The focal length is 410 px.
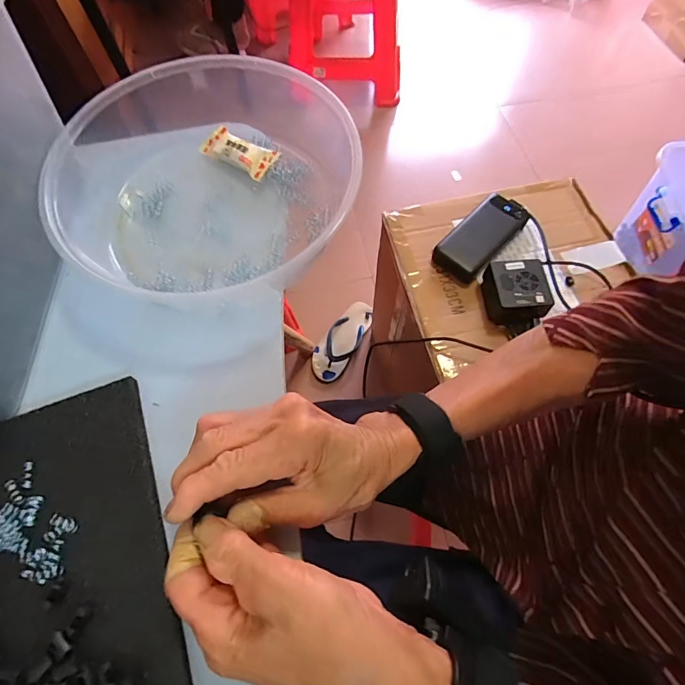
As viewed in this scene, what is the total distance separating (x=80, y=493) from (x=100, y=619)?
2.92 inches

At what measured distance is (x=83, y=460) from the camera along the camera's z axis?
0.899 feet

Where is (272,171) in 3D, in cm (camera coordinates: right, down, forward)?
(-6.2, -15.3, 36.8)

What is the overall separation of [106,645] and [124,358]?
0.181 m

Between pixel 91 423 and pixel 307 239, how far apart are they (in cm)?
21.0

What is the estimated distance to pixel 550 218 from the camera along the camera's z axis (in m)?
0.669

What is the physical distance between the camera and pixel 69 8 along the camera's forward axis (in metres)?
1.106

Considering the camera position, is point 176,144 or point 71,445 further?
point 176,144

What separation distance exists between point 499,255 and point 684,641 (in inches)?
20.23

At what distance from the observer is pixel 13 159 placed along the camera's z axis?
28.8cm

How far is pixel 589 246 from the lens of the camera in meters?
0.641

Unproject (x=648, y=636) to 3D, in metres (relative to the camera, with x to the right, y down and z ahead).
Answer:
(0.182, 0.174, 0.244)

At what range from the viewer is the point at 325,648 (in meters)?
0.177

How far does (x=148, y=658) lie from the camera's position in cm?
22.6

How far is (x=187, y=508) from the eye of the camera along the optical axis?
21.6 cm

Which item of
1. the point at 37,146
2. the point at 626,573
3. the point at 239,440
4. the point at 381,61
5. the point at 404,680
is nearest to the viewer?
the point at 404,680

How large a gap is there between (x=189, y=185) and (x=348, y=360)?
0.708m

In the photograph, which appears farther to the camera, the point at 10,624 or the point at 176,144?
the point at 176,144

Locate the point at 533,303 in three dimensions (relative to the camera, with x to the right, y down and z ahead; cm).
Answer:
(25.3, -5.1, 54.5)

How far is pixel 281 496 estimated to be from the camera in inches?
9.23

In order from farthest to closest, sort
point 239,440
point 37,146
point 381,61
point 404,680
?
point 381,61 > point 37,146 > point 239,440 > point 404,680

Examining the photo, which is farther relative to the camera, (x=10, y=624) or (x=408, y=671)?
(x=10, y=624)

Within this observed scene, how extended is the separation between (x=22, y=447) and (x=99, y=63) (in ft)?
4.584
